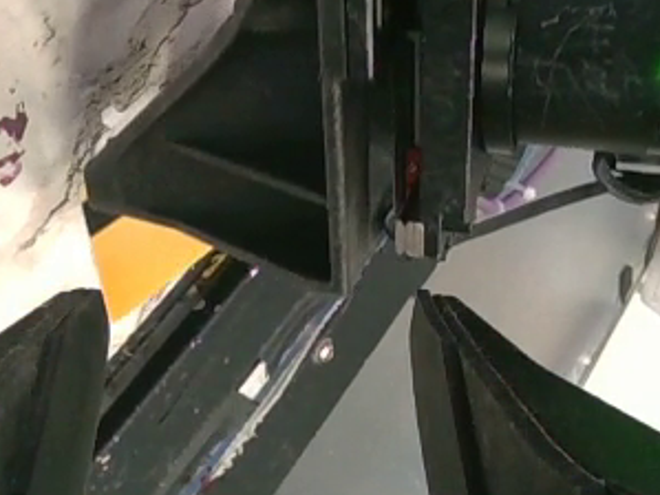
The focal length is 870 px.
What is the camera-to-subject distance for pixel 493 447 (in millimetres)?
98

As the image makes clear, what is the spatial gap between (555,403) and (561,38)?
0.304 feet

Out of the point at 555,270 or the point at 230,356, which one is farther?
the point at 555,270

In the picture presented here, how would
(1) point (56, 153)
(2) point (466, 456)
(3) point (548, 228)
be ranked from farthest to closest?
(3) point (548, 228)
(1) point (56, 153)
(2) point (466, 456)

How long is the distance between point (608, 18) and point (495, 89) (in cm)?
2.5

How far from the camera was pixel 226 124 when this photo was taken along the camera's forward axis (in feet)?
0.643

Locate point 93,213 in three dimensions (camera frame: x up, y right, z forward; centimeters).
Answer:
(1.0, -7.0, 25.4)

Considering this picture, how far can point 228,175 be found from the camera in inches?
7.97

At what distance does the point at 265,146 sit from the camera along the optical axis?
19.4 centimetres

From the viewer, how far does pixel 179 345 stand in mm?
320

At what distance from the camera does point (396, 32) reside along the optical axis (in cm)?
17.2

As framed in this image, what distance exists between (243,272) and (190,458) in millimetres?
78

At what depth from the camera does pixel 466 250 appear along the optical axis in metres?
0.511

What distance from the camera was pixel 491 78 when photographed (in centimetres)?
17.3

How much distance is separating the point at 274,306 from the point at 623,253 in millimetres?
602

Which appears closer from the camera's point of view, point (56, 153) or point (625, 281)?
point (56, 153)

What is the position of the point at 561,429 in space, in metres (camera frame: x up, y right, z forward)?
(-0.018, 0.023, 0.088)

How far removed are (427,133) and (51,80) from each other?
0.349 feet

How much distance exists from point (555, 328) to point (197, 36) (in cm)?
55.6

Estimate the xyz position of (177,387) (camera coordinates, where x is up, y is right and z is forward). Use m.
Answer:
(-0.052, -0.057, 0.324)

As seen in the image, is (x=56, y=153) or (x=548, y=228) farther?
(x=548, y=228)

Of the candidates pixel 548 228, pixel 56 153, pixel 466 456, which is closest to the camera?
pixel 466 456

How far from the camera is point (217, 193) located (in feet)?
0.677
